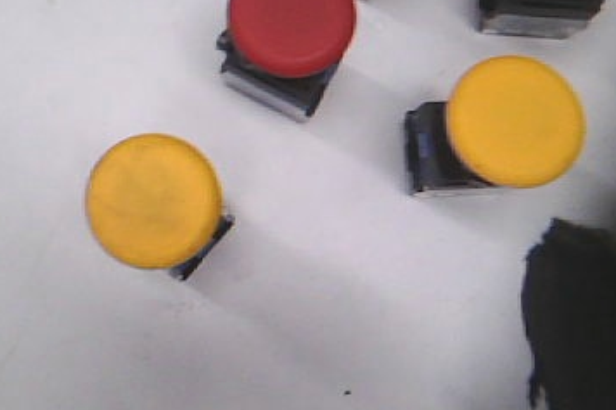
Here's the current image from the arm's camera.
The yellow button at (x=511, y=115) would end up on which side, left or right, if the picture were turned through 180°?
left
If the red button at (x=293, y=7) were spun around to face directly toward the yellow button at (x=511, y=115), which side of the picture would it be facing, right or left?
right
